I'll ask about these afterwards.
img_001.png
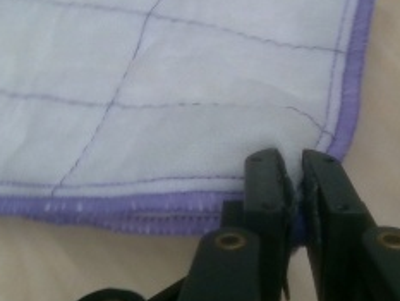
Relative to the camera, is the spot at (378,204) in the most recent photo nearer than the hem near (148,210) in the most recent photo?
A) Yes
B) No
B)
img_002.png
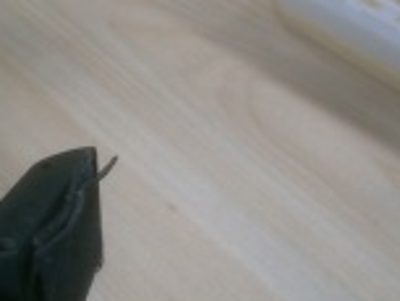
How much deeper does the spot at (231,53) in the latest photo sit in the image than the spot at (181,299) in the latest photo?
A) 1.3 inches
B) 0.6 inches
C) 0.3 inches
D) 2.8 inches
D)
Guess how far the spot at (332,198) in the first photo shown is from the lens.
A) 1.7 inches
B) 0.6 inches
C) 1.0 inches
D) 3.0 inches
D)
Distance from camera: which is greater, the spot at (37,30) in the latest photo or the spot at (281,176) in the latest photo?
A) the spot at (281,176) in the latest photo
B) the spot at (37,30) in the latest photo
B)
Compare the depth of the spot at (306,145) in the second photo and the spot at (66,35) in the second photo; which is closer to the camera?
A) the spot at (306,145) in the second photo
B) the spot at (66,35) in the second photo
A)
